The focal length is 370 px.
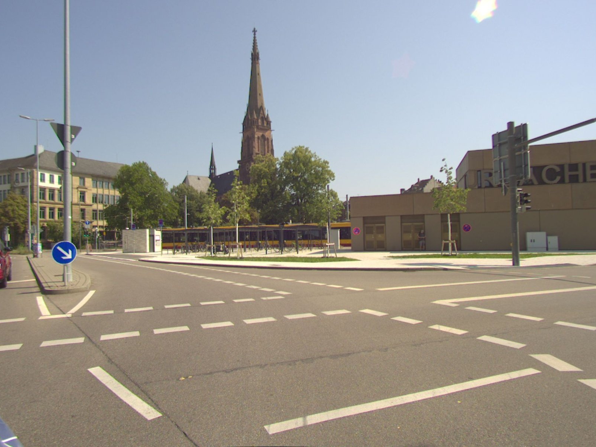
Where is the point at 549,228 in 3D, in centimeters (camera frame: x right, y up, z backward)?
(1790, -34, -2778)

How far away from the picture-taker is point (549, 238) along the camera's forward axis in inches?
1076

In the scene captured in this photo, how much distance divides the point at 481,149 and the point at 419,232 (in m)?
7.54

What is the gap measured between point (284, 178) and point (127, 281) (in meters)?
69.6

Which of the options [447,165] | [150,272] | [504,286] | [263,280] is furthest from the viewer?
[447,165]

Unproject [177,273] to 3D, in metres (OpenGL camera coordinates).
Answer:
(-4.57, -1.86, -13.77)

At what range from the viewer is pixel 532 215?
92.3 feet

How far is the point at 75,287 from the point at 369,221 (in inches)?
1006

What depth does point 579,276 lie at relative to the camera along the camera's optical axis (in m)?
11.4

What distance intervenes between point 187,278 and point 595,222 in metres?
28.4

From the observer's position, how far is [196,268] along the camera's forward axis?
16718mm

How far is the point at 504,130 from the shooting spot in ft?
58.6

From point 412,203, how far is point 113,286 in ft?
82.5

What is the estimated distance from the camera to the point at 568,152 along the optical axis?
27547mm

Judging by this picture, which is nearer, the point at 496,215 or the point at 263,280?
the point at 263,280

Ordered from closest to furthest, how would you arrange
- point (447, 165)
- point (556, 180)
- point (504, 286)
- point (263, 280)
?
point (504, 286) < point (263, 280) < point (447, 165) < point (556, 180)

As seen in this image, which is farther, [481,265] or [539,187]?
[539,187]

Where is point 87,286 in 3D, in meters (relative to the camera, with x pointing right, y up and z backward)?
(-5.61, -1.63, -9.55)

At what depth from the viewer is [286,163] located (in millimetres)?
78405

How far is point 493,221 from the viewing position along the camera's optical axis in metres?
28.8

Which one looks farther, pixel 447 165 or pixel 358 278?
pixel 447 165

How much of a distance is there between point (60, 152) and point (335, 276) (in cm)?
915

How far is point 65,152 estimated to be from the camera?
10389mm
